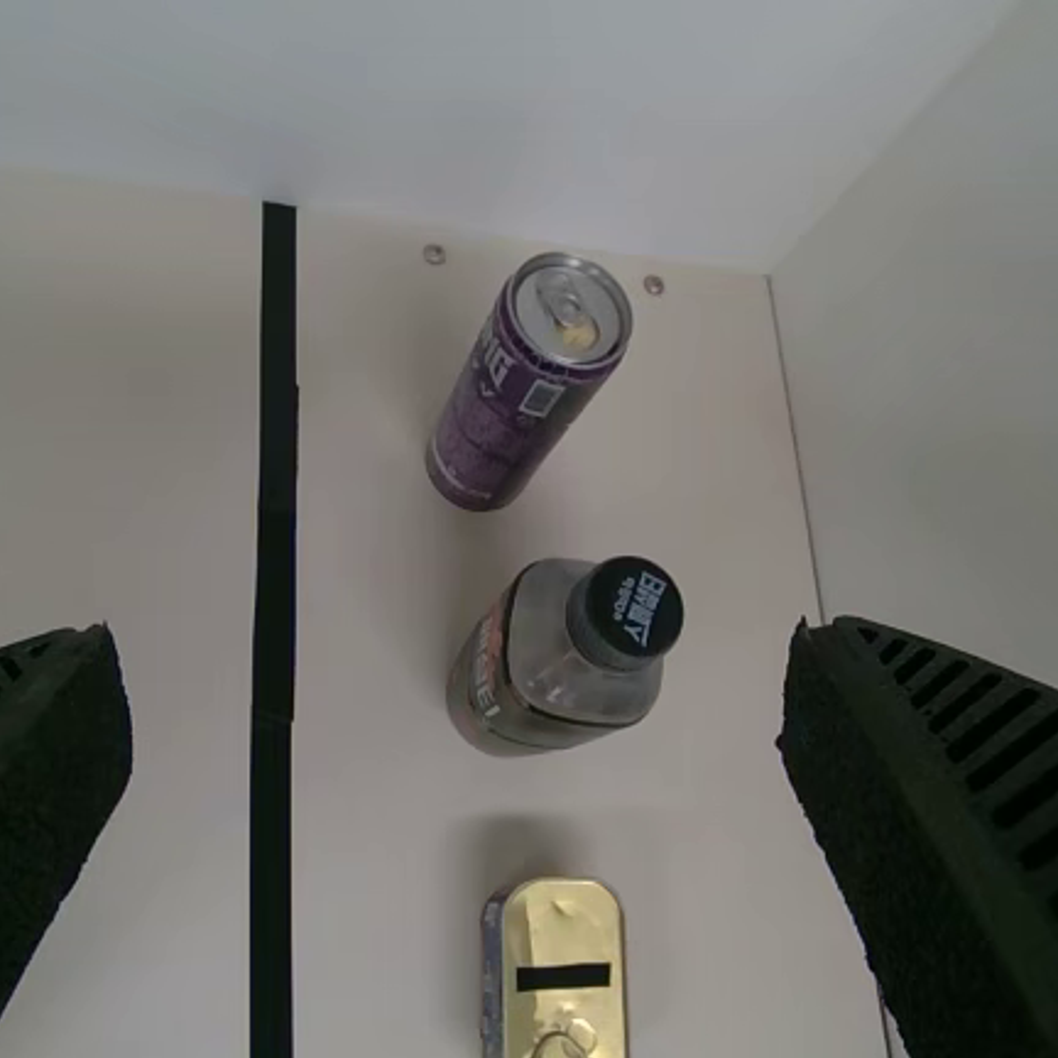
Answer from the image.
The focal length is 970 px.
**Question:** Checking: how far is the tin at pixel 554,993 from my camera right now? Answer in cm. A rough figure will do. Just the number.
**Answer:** 41

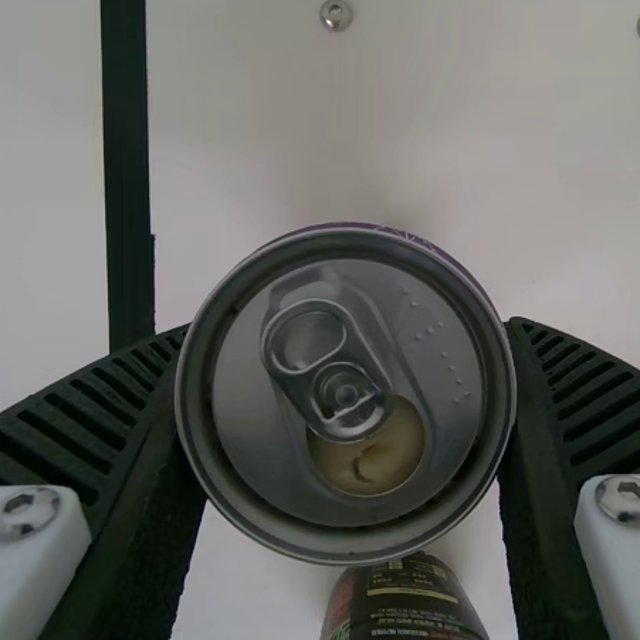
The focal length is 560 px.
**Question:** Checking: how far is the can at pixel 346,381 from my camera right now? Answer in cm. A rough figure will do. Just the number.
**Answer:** 9

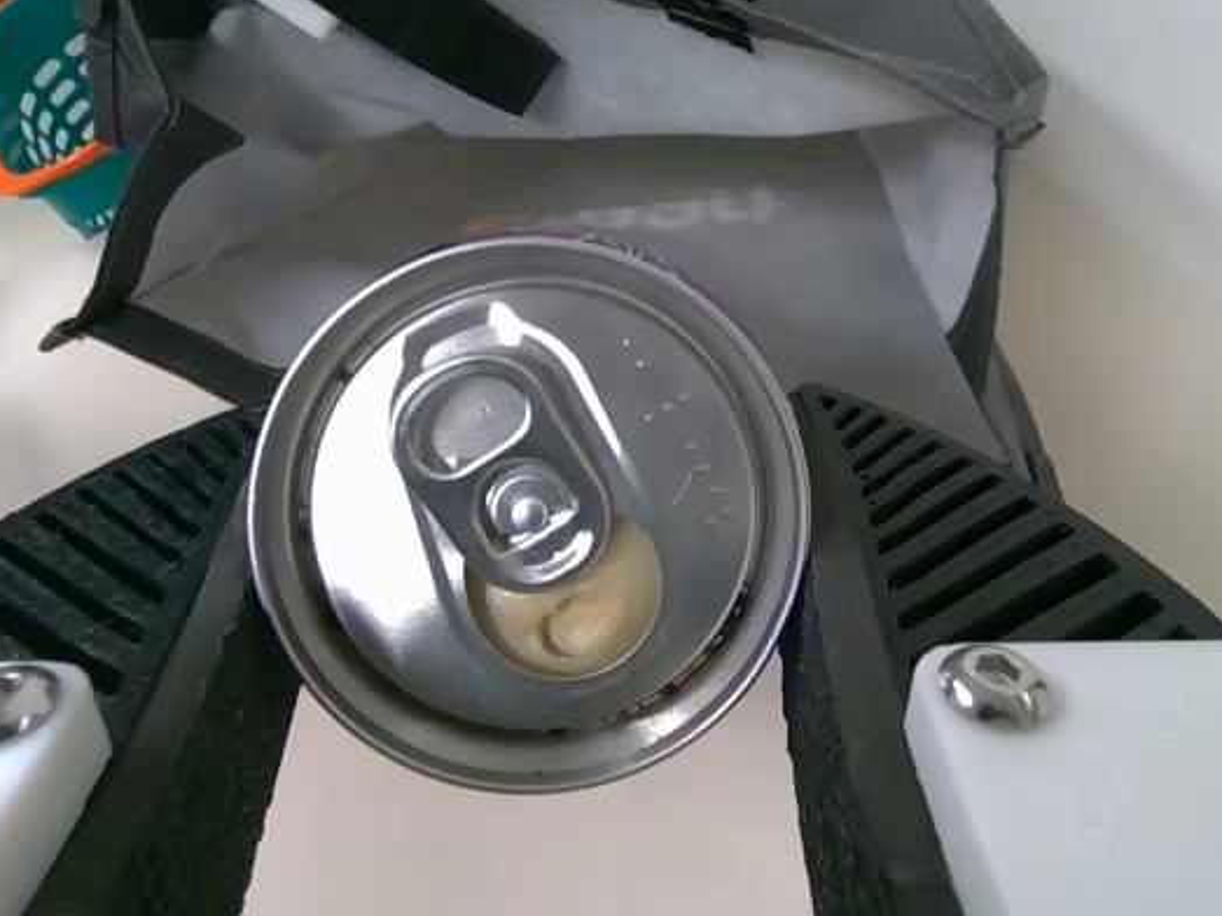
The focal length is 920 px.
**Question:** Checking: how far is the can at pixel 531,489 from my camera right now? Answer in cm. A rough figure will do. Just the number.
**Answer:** 9

